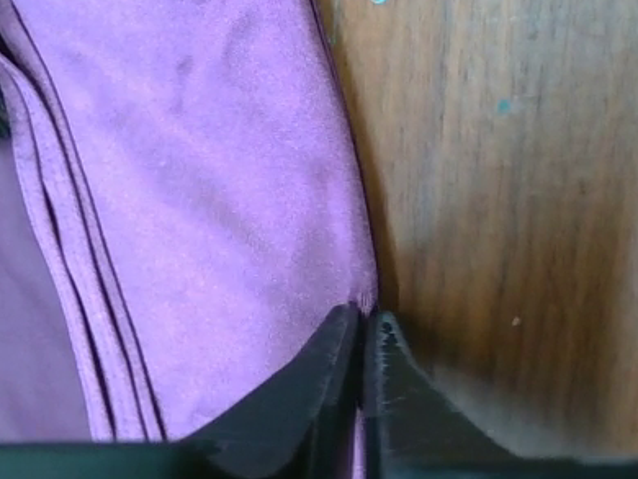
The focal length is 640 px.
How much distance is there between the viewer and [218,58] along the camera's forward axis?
152 millimetres

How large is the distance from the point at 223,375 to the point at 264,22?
92mm

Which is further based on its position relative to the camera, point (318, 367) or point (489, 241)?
point (489, 241)

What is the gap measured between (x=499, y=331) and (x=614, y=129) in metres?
0.050

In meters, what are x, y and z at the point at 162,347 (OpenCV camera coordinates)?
(-0.043, 0.030, 0.184)

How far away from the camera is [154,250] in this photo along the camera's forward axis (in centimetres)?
17.7

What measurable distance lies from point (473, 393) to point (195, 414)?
8.0 centimetres

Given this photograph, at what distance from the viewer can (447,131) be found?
0.137 meters

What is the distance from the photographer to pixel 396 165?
5.67 inches

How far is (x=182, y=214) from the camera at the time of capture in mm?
169

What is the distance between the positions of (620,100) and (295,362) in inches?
3.15

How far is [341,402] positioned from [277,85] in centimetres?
7.9

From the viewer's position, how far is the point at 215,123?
0.158 m

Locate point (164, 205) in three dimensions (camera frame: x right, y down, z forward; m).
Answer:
(-0.039, -0.009, 0.171)

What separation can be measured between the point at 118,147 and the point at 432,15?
0.294 ft

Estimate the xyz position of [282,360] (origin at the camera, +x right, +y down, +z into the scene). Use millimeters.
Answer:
(-9, 31, 165)

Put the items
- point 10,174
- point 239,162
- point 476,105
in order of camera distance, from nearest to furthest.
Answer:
1. point 476,105
2. point 239,162
3. point 10,174

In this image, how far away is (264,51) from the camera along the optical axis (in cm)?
14.6

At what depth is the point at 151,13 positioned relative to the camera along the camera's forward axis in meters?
0.158

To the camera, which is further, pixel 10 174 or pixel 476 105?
pixel 10 174

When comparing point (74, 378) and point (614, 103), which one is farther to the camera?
point (74, 378)

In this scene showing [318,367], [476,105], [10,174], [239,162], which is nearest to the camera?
[318,367]

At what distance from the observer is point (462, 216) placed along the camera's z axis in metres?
0.139
